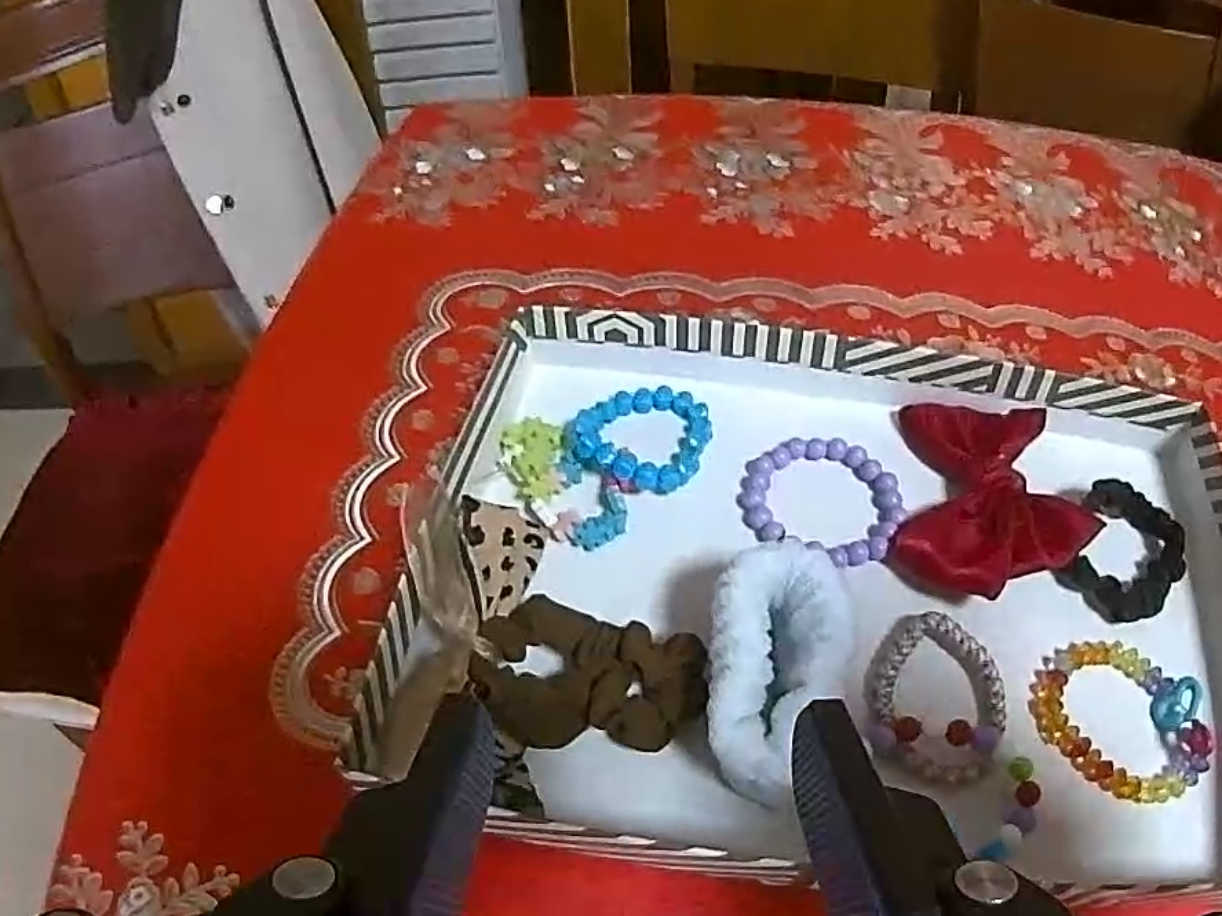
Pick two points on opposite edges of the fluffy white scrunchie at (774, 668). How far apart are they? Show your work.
Actual size ≈ 4.2 cm
Edge pixels: (708, 679), (844, 692)
Size in pixels = √((844 - 708)² + (692 - 679)²) = 137 px
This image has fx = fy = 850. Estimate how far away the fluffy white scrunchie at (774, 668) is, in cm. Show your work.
Distance = focal length · actual size / size in pixels = 850 · 4.2 / 137 = 26.1 cm
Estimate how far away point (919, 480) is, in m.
0.353
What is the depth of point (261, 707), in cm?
29.7
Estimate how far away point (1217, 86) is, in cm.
79.1
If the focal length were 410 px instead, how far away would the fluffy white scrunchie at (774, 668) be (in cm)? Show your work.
Distance = focal length · actual size / size in pixels = 410 · 4.2 / 137 = 12.6 cm
